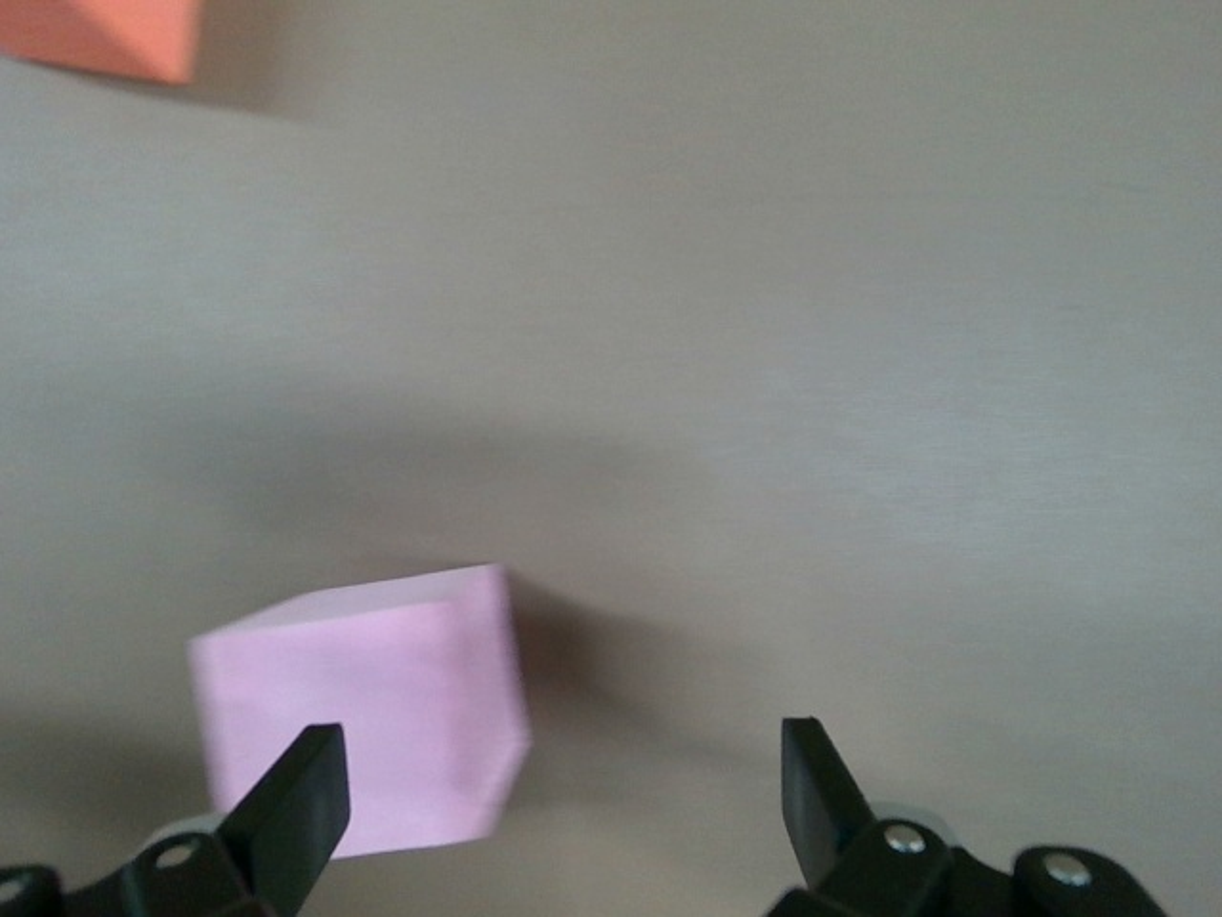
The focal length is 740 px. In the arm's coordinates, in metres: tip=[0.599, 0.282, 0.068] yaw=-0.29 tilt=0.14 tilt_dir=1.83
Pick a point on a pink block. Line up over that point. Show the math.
Pink block: at (401, 660)
Going straight down, the gripper lands at: (595, 651)
Gap right in the picture ~ -0.041 m
Gap up in the picture ~ 0.013 m
Picture right, in the arm's axes = (cos(yaw), sin(yaw)) = (cos(-0.29), sin(-0.29)) = (0.958, -0.286)
Picture up, in the arm's axes = (-sin(yaw), cos(yaw)) = (0.286, 0.958)
Move = gap right * picture right + gap up * picture up = -0.041 * (0.958, -0.286) + 0.013 * (0.286, 0.958) = (-0.036, 0.024) m
Goal = tip + move = (0.599, 0.282) + (-0.036, 0.024) = (0.563, 0.306) m
Length of the move = sqrt((-0.036)**2 + 0.024**2) = 0.043 m
Lined up to begin with (within 0.02 m)? 0.043 >= 0.02, so no
